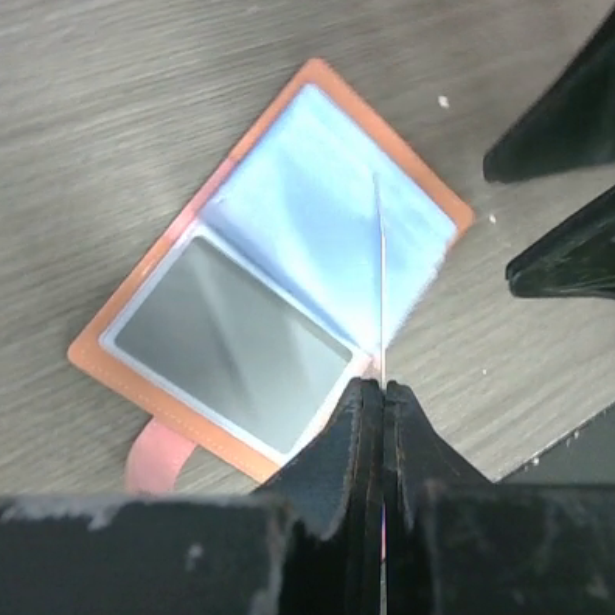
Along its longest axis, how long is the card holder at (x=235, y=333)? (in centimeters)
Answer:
Roughly 15.8 centimeters at its longest.
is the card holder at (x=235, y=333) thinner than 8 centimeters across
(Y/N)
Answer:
N.
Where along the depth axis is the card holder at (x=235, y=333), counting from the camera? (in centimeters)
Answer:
About 24.7 centimeters.
